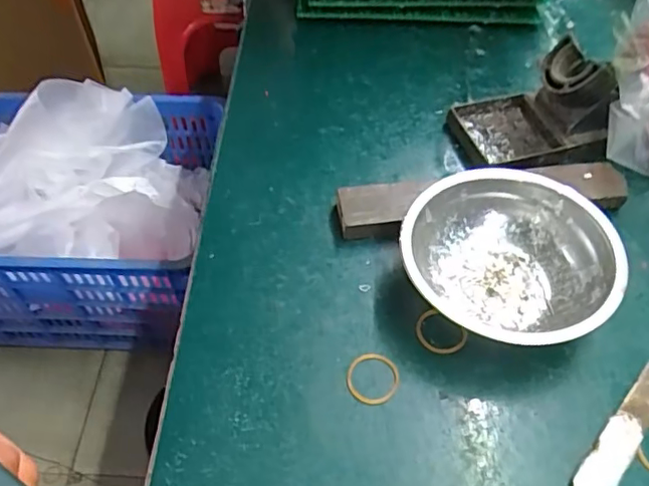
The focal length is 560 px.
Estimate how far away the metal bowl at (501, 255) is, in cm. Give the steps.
Endpoints: (401, 255), (627, 257)
Physical span ≈ 14.1 cm
Apparent span = √((627 - 401)² + (257 - 255)²) = 226 px
Depth = focal length × physical span / apparent span = 560 × 14.1 / 226 = 34.9 cm
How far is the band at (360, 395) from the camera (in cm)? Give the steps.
Endpoints: (345, 379), (399, 379)
Physical span ≈ 3.1 cm
Apparent span = 399 - 345 = 54 px
Depth = focal length × physical span / apparent span = 560 × 3.1 / 54 = 32.1 cm
